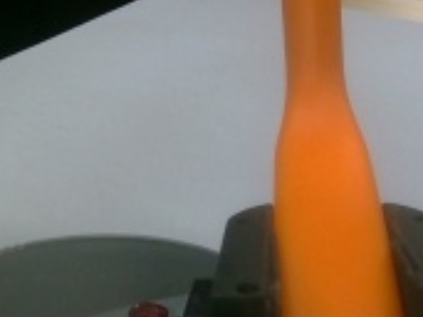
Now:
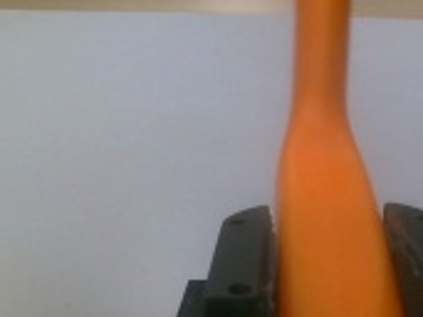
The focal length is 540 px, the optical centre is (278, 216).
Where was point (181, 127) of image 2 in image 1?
out of view
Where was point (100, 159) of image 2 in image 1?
out of view
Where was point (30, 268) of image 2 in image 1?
out of view
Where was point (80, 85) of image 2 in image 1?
out of view
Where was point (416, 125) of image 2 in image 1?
out of view
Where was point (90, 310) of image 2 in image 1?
out of view
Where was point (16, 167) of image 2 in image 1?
out of view
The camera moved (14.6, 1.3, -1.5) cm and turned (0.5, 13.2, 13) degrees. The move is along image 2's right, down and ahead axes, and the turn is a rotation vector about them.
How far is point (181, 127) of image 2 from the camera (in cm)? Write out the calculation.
Same point in image 1: out of view, so can't triangulate
Depth ≈ 27.5 cm
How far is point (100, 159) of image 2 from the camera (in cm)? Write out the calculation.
Same point in image 1: out of view, so can't triangulate
Depth ≈ 26.2 cm
